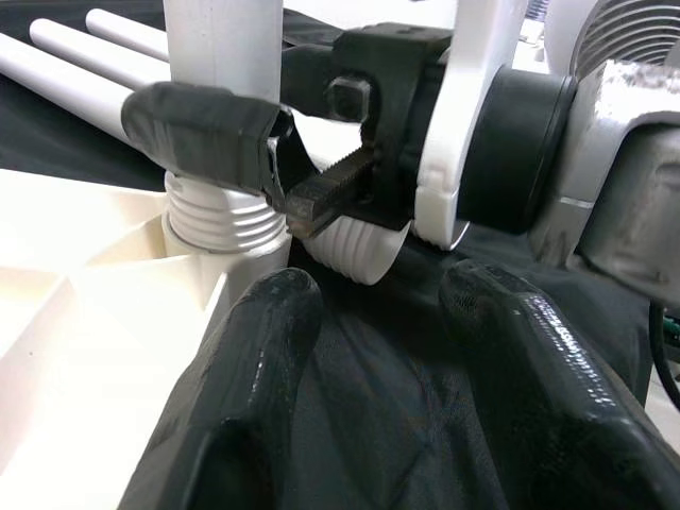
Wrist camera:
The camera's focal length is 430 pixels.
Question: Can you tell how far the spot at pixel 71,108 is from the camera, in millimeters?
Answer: 260 millimeters

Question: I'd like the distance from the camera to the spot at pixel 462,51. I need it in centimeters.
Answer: 9.7 centimeters

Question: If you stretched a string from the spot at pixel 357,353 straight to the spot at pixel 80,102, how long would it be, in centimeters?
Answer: 21.7 centimeters

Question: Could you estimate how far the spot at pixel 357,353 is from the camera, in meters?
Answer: 0.192 meters

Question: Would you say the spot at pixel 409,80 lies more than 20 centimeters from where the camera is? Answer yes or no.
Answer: no

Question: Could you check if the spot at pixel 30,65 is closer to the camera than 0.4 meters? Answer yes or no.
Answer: yes

